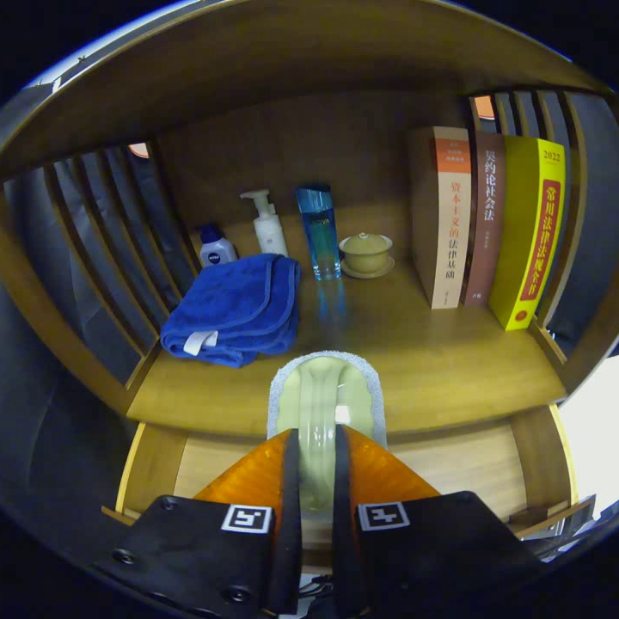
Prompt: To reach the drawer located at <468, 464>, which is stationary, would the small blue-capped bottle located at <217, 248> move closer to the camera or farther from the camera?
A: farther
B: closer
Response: B

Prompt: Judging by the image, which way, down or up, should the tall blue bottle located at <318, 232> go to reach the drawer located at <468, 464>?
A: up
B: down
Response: B

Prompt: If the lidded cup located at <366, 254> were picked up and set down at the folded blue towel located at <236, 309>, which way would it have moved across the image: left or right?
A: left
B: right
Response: A

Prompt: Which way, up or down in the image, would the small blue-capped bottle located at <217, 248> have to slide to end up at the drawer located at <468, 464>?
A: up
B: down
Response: B

